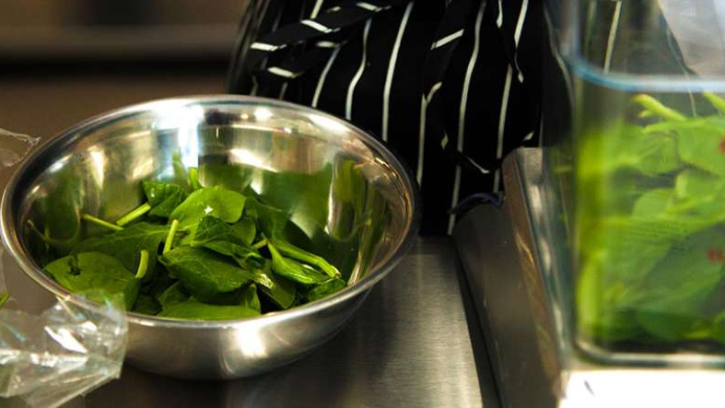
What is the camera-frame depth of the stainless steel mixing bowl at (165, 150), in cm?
79.8
